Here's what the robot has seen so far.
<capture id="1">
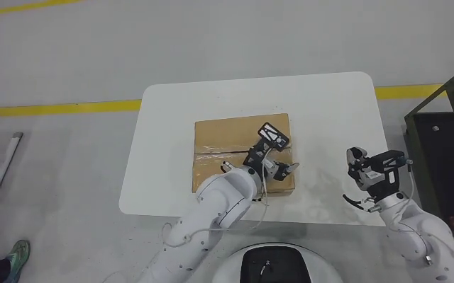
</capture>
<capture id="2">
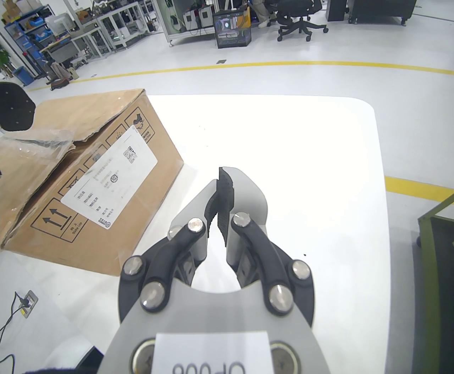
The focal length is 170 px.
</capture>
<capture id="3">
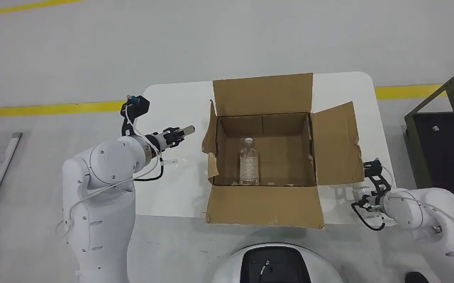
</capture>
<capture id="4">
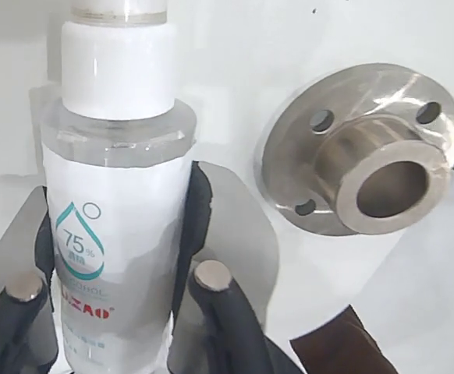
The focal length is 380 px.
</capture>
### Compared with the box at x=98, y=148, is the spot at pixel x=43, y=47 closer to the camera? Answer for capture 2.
No.

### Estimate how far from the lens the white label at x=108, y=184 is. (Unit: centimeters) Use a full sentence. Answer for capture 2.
From the lens, the white label at x=108, y=184 is about 21.8 centimetres away.

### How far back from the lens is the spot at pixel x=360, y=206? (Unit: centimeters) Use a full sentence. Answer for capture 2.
The range from the camera to the spot at pixel x=360, y=206 is 23.6 centimetres.

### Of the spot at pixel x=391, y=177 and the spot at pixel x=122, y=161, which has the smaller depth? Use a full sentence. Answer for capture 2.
When the spot at pixel x=391, y=177 and the spot at pixel x=122, y=161 are compared by distance to the camera, the closer is the spot at pixel x=122, y=161.

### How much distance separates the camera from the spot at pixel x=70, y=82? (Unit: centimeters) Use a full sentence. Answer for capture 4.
The estimated depth of the spot at pixel x=70, y=82 from the camera is 8.0 centimetres.

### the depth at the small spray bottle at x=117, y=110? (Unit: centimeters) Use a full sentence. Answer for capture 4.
The camera's distance to the small spray bottle at x=117, y=110 comes out to 8.2 centimetres.

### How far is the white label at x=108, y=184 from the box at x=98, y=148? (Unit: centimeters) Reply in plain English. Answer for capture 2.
Straight-line distance, the white label at x=108, y=184 to the box at x=98, y=148: 4.8 centimetres.

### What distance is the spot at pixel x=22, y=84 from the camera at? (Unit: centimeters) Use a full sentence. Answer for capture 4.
The z-distance from the camera to the spot at pixel x=22, y=84 is 9.7 centimetres.

